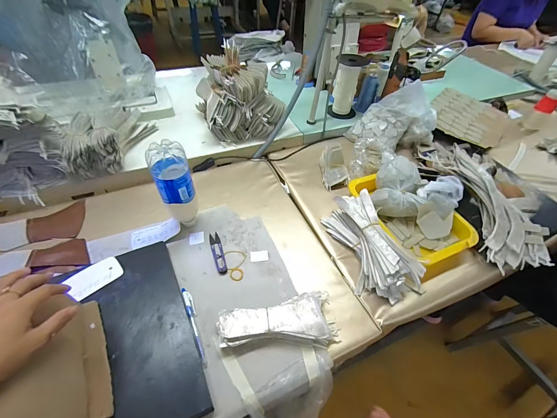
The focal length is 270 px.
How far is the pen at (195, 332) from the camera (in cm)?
45.8
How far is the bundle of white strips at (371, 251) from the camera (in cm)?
56.4
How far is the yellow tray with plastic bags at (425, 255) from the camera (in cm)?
61.9
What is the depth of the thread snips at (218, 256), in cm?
55.9
